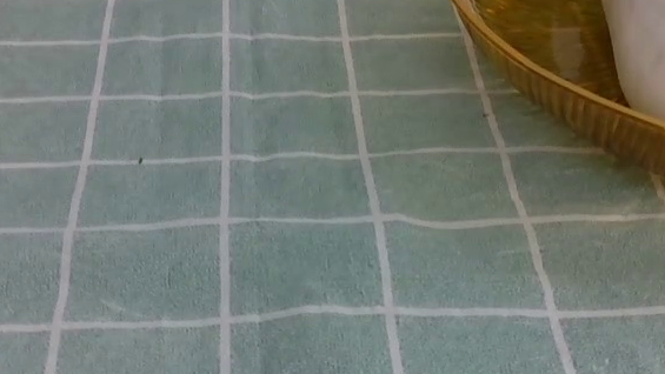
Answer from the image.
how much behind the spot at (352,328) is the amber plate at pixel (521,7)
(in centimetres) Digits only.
14
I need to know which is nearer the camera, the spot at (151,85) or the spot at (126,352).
spot at (126,352)
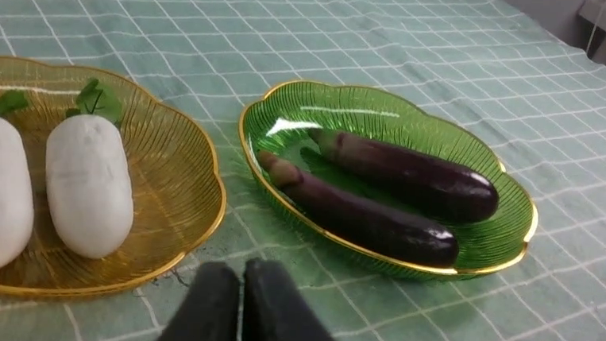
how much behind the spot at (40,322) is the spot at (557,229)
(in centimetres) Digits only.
31
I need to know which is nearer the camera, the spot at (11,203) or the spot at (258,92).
spot at (11,203)
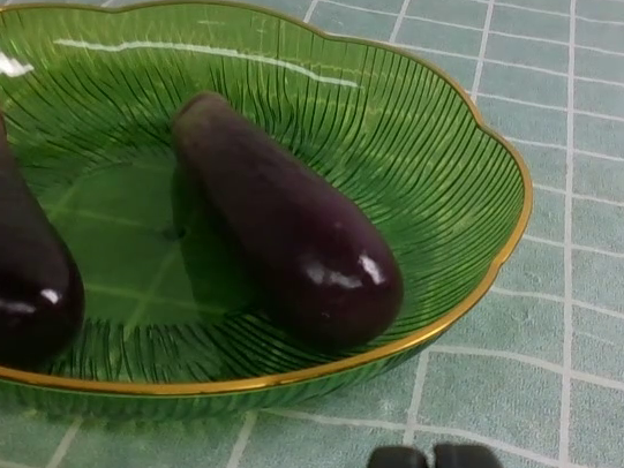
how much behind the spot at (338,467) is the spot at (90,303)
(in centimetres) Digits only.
6
